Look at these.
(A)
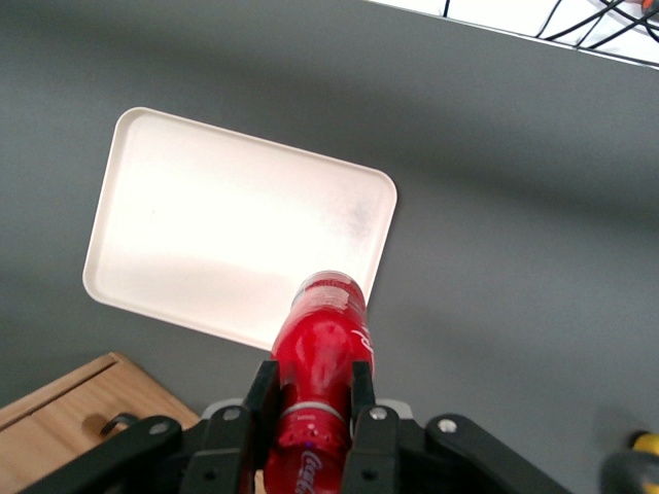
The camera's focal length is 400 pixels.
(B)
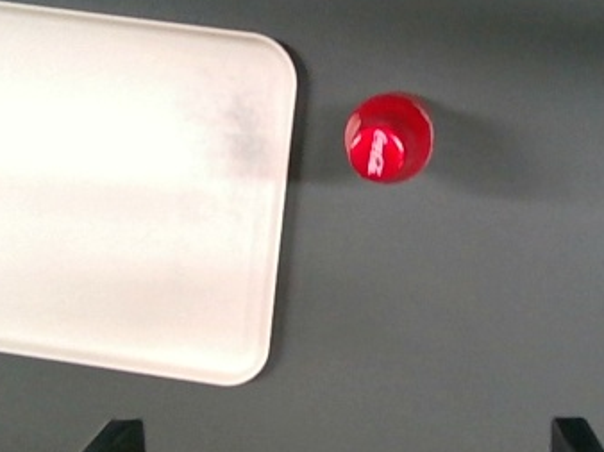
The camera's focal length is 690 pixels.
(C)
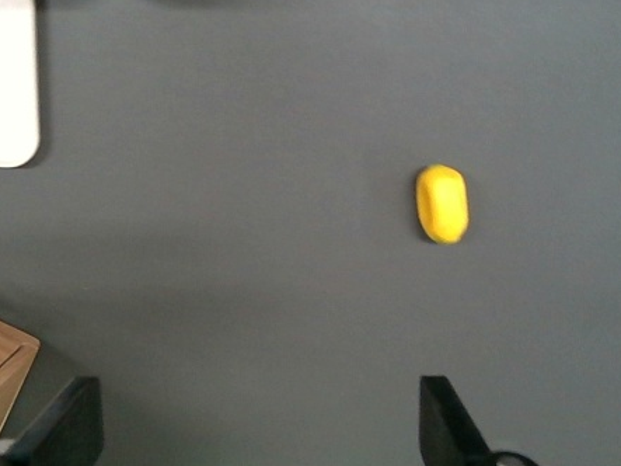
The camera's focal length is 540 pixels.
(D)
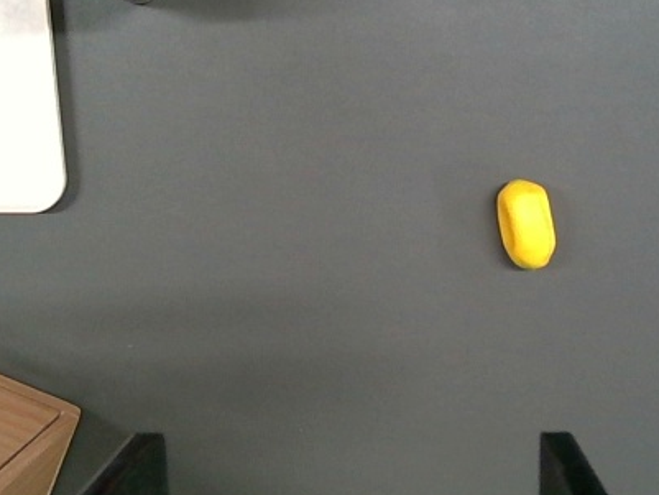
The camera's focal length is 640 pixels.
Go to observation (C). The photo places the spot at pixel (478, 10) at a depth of 0.534 m.
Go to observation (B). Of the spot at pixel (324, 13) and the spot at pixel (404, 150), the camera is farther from the spot at pixel (324, 13).
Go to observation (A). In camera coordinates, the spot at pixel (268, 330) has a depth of 0.538 m.
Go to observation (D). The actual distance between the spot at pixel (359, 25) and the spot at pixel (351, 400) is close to 0.358 m.
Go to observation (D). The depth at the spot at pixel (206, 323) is 0.631 m.
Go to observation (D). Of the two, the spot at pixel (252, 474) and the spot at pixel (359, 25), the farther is the spot at pixel (252, 474).
